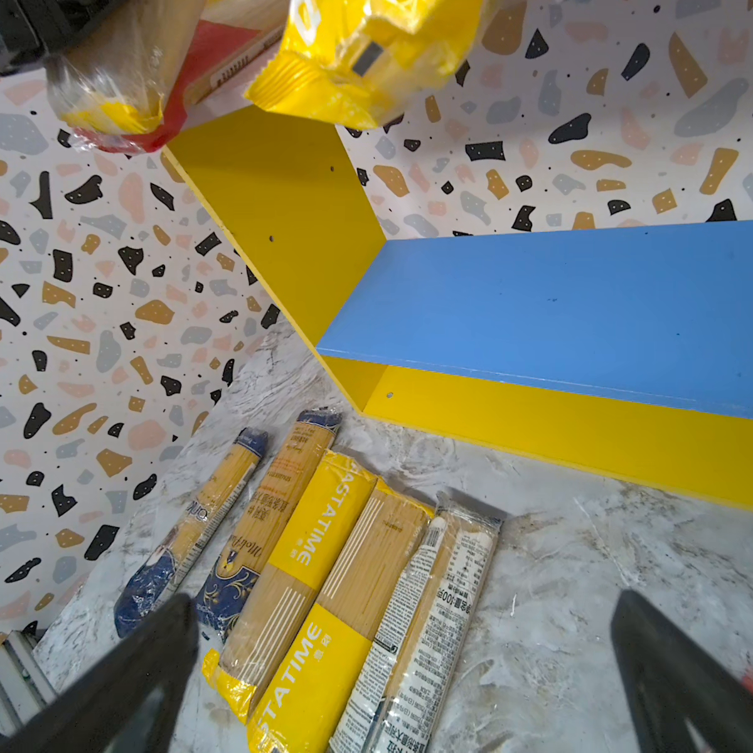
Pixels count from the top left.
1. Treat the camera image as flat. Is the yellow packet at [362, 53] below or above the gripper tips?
The yellow packet at [362, 53] appears above the gripper tips in the camera image.
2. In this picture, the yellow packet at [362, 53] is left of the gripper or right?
For alignment with the yellow packet at [362, 53], the direction of travel is left.
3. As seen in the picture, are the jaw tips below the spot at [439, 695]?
Nope.
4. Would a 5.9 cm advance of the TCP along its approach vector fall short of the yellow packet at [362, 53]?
Yep.
